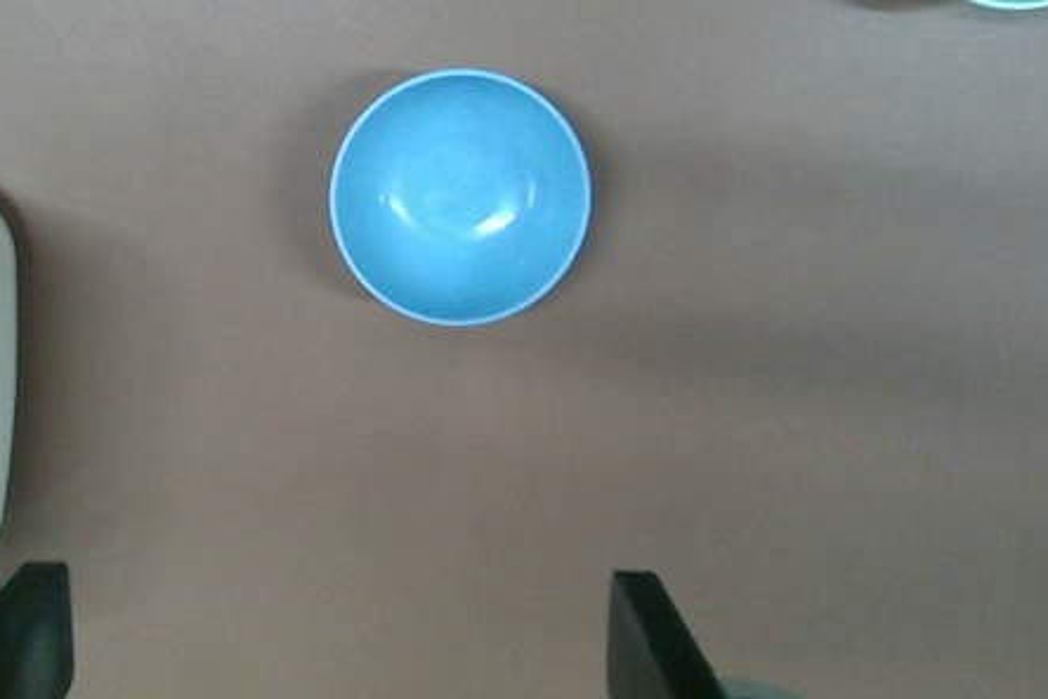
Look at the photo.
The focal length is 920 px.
To fit around the blue bowl located at 463,180, the fingers should spread 0.13 metres.
The scene depth at the blue bowl located at 463,180 is 0.52 metres.
